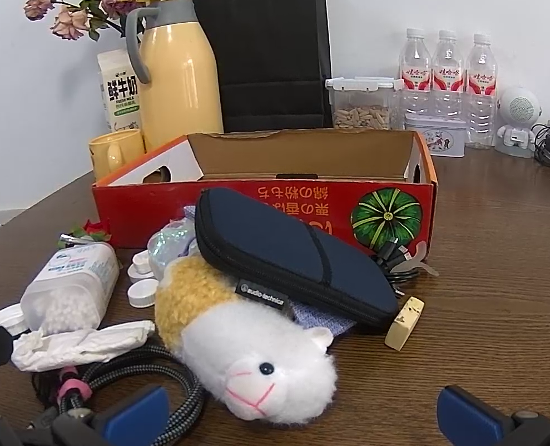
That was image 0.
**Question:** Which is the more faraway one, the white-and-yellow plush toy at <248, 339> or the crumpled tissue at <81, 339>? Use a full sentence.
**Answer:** Looking at the white-and-yellow plush toy at <248, 339> and the crumpled tissue at <81, 339>, the one further back is the crumpled tissue.

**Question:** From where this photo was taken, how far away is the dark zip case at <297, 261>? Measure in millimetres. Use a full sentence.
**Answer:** The dark zip case at <297, 261> lies at roughly 223 mm from the camera.

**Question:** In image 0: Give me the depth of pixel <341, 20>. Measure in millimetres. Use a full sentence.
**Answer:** Measured from the camera, pixel <341, 20> is 739 mm away.

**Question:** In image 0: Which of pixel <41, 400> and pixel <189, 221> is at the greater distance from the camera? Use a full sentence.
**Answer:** Of the two, pixel <41, 400> and pixel <189, 221>, the farther is pixel <189, 221>.

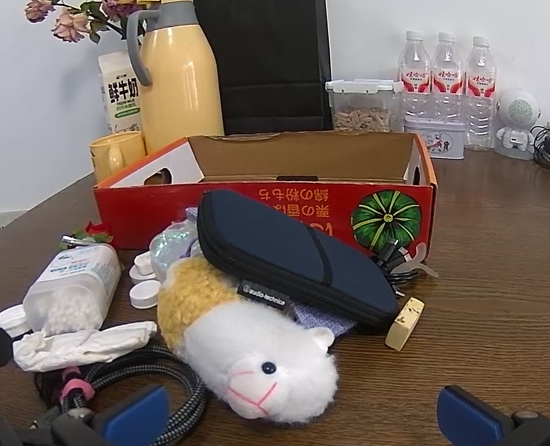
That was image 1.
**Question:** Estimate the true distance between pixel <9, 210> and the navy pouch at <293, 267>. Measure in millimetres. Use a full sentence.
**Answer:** The Euclidean distance from pixel <9, 210> to the navy pouch at <293, 267> measures 1340 mm.

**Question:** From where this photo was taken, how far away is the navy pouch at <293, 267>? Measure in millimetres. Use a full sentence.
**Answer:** The navy pouch at <293, 267> appears at a camera distance of 219 mm.

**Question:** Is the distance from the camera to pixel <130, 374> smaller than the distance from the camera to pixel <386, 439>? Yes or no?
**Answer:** No.

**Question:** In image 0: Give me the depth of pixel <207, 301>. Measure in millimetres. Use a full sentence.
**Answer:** The camera sees pixel <207, 301> at a depth of 209 mm.

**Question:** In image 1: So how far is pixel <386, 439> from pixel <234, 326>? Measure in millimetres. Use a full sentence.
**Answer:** Measured in 3D, the distance from pixel <386, 439> to pixel <234, 326> is 98 mm.

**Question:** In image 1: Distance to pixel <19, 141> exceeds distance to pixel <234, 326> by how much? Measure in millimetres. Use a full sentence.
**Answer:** Measured from the camera, pixel <19, 141> sits behind pixel <234, 326> by 875 mm.

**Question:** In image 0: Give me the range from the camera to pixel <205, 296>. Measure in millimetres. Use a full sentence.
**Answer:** The camera's distance to pixel <205, 296> comes out to 211 mm.

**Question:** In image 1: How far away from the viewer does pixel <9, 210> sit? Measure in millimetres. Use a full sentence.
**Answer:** Judging by eye, pixel <9, 210> is 1198 mm from the camera.

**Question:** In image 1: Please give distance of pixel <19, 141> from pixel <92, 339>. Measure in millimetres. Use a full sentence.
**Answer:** Measured in 3D, the distance from pixel <19, 141> to pixel <92, 339> is 1121 mm.

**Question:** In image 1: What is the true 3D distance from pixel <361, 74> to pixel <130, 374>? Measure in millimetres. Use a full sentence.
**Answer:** The real-world distance between pixel <361, 74> and pixel <130, 374> is approximately 712 mm.

